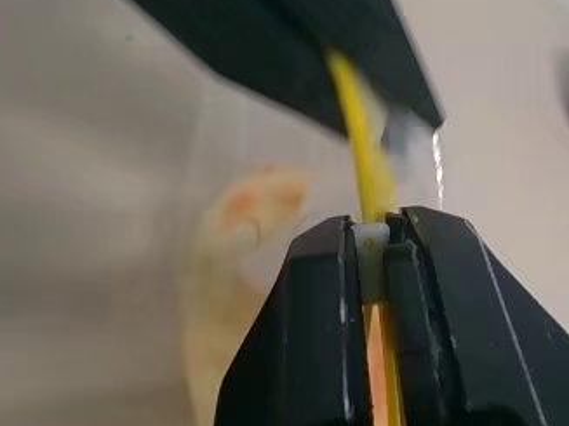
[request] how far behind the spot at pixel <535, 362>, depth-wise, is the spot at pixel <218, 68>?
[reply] 5 centimetres.
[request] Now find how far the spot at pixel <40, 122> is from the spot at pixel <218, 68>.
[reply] 7 centimetres.
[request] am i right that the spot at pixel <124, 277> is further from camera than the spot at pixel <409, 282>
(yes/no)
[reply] Yes.
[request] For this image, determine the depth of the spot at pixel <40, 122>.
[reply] 17 centimetres.
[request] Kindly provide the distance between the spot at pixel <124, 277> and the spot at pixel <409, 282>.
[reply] 11 centimetres.
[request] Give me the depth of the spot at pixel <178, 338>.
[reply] 17 centimetres.
